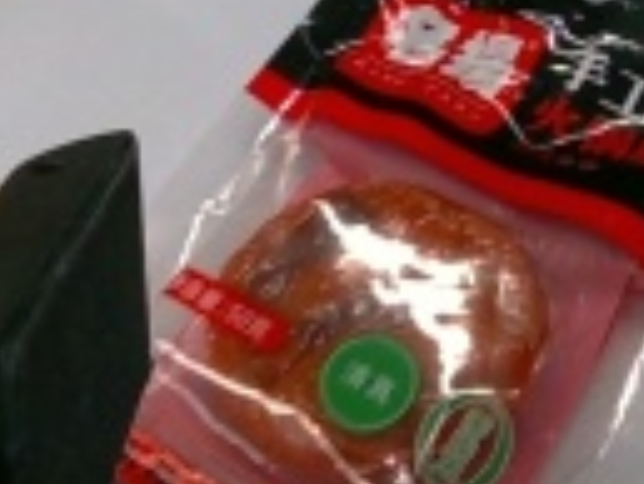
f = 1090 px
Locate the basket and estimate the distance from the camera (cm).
I can't see the basket here.
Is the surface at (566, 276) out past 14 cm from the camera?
yes
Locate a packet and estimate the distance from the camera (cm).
(426, 356), 18.8 cm
